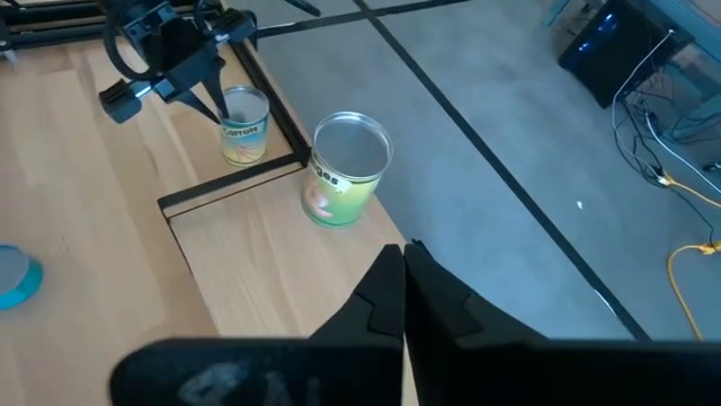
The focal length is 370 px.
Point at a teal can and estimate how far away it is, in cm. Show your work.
Location: (20, 268)
Opposite edges: (21, 249), (21, 302)
Span in pixels = 302 − 249 = 53 px
Actual span ≈ 5.7 cm
Depth = focal length × actual span / span in pixels = 370 × 5.7 / 53 = 39.8 cm
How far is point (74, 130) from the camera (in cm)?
51.0
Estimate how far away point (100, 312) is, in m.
0.412
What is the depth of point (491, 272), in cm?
154.5
